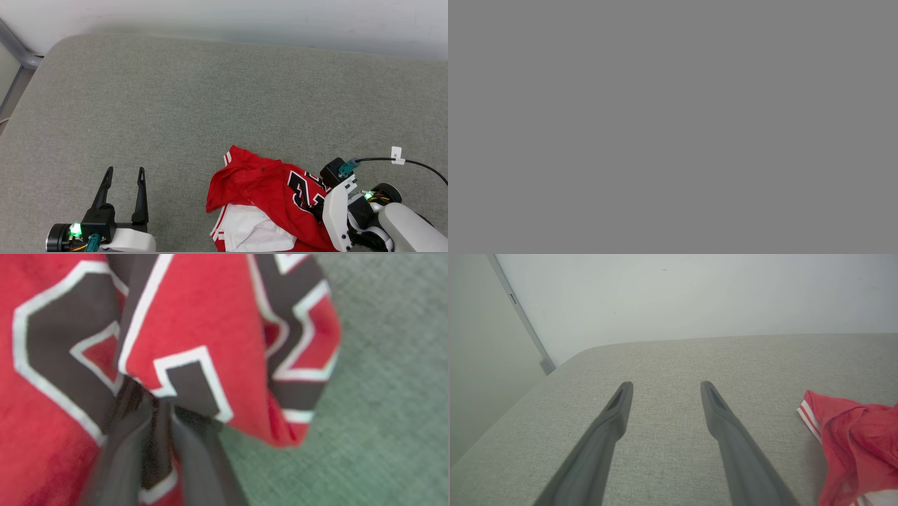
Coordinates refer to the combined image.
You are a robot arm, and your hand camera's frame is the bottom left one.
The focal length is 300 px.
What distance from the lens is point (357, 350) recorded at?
0.077 metres

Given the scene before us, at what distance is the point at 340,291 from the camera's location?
2.96 inches

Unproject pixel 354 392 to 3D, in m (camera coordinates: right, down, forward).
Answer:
(0.031, 0.003, 0.080)

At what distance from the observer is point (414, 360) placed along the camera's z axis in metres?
0.077

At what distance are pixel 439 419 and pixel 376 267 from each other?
38mm

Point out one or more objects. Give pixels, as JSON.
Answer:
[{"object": "black number", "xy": [87, 322]}]

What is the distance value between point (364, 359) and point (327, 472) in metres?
0.030

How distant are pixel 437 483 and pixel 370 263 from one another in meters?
0.056

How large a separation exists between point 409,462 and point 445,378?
0.022 meters

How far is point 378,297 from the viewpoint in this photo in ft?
0.245

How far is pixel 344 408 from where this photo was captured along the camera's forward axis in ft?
0.266

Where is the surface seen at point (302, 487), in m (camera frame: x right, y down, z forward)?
(0.020, 0.028, 0.086)

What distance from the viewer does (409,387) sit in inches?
3.10

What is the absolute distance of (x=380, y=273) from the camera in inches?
2.90

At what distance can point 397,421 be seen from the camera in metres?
0.081
